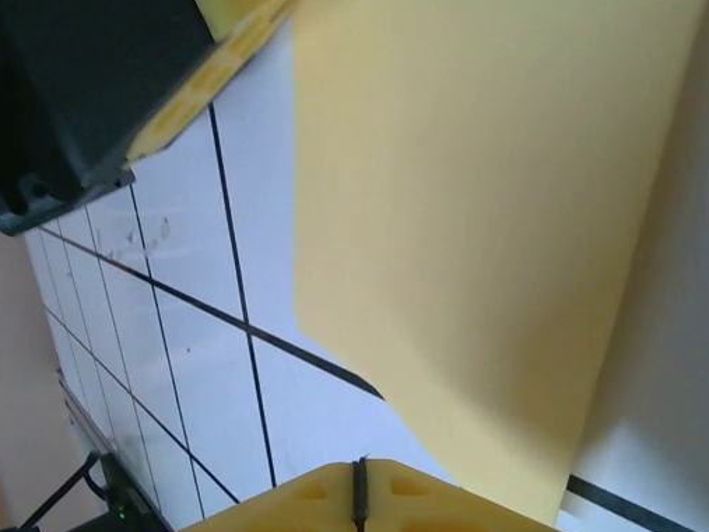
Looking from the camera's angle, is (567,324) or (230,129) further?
(230,129)

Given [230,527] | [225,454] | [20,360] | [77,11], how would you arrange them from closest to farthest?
[230,527], [77,11], [225,454], [20,360]

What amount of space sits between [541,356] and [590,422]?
0.046ft

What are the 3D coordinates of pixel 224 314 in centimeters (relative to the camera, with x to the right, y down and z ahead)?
(-5.0, 1.9, 21.3)

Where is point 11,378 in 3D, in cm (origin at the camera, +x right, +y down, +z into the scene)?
(-39.9, 13.1, 63.0)

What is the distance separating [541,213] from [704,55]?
3.2 cm

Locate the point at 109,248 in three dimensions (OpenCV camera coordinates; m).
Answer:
(-0.143, -0.010, 0.321)

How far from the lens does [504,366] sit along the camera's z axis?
0.108 metres

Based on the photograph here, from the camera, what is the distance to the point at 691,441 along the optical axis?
0.272 ft

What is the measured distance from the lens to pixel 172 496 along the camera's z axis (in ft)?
1.177

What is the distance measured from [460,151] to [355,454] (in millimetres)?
98

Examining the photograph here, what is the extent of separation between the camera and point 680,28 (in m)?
0.072

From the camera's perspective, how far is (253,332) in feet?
0.639

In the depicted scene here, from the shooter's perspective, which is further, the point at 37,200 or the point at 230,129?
the point at 230,129

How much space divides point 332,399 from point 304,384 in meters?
0.015

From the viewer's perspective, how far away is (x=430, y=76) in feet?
0.346

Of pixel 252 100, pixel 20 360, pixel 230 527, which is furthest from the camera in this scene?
pixel 20 360

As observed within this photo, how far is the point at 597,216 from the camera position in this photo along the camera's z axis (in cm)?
8.6

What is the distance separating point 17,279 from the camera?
2.007 ft

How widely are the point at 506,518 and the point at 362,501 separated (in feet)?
0.061

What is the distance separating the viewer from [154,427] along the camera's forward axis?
34.9 centimetres

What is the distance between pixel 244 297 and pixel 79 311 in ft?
1.062

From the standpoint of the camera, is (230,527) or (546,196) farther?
(546,196)
